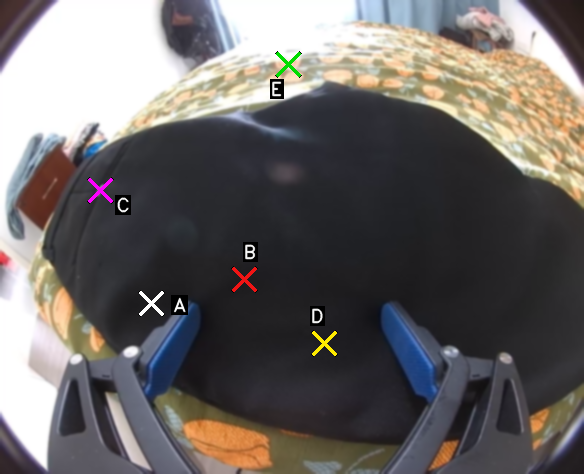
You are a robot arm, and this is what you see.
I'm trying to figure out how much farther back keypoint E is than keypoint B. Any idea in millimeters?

202 millimeters

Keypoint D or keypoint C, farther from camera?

Keypoint C

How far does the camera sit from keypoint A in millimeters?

106 millimeters

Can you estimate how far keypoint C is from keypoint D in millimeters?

219 millimeters

